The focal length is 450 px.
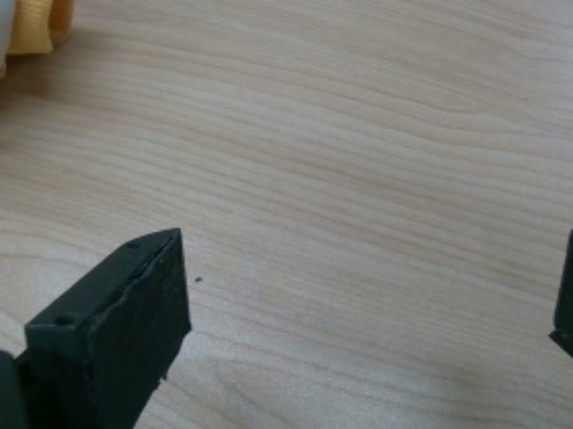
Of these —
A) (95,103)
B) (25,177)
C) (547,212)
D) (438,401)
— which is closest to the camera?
(438,401)

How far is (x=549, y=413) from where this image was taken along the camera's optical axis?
11.1 centimetres

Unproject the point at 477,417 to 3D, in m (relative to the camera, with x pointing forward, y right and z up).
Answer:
(0.112, 0.050, -0.054)

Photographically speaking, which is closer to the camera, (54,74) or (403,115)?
(403,115)

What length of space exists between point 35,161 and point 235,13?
115 millimetres

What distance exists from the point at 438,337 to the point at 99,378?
93mm

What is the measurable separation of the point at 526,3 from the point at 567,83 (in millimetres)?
64

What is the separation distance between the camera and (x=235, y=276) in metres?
0.141

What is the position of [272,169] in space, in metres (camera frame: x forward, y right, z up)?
(0.165, -0.005, 0.016)

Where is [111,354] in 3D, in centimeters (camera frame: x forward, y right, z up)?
(6.8, -2.5, -2.1)

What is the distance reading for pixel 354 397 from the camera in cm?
11.8

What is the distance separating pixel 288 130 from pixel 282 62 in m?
0.042

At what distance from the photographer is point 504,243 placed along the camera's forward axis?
0.141 meters

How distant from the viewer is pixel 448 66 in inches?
7.62

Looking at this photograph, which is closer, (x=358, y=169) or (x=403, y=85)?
(x=358, y=169)

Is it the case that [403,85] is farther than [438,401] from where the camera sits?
Yes

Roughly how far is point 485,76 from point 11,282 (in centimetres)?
19.4

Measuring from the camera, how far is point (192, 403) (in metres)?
0.120

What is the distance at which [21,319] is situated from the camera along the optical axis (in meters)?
0.137

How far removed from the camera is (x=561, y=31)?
20.5 cm

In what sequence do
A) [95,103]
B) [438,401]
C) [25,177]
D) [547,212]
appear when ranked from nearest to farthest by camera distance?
[438,401] → [547,212] → [25,177] → [95,103]

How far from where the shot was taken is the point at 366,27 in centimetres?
21.3

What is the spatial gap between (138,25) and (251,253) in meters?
0.140
